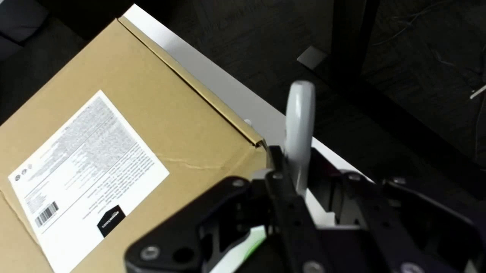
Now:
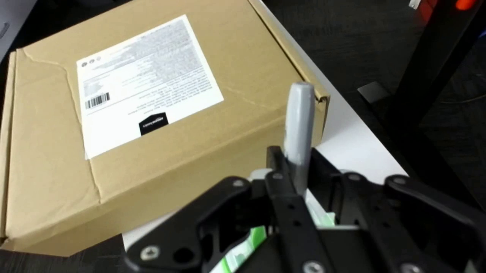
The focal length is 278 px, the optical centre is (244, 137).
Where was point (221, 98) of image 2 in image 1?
[167, 172]
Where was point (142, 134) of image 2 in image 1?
[105, 235]
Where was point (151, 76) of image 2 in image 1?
[91, 169]
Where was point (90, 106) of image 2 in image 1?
[41, 222]
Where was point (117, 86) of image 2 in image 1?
[60, 191]
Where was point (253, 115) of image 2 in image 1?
[201, 180]
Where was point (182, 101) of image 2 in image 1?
[131, 187]
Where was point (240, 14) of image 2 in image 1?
[155, 75]
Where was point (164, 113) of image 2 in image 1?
[118, 206]
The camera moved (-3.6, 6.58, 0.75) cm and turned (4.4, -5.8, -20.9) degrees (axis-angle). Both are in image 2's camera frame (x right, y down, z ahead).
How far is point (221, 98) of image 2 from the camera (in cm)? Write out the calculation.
Match in image 1: (167, 172)
Lens distortion: small
With the camera's turn undone = (167, 172) rotated by (-4.4, 5.8, 20.9) degrees = (184, 168)
Shift in y = 168 − 98 = 70 px
Pixels from centre = 168 − 137 = 31 px
Depth = (focal length × move down − pixels from centre × move ahead) ÷ shift = (278 × 6.58 − 31 × 0.75) ÷ 70 = (1829.24 − 23.25) ÷ 70 = 1805.99 ÷ 70 = 25.8 cm
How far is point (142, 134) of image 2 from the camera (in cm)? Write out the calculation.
Match in image 1: (105, 235)
Lens distortion: small
With the camera's turn undone = (105, 235) rotated by (-4.4, 5.8, 20.9) degrees = (107, 203)
Shift in y = 203 − 134 = 69 px
Pixels from centre = 203 − 137 = 66 px
Depth = (focal length × move down − pixels from centre × move ahead) ÷ shift = (278 × 6.58 − 66 × 0.75) ÷ 69 = (1829.24 − 49.5) ÷ 69 = 1779.74 ÷ 69 = 25.8 cm
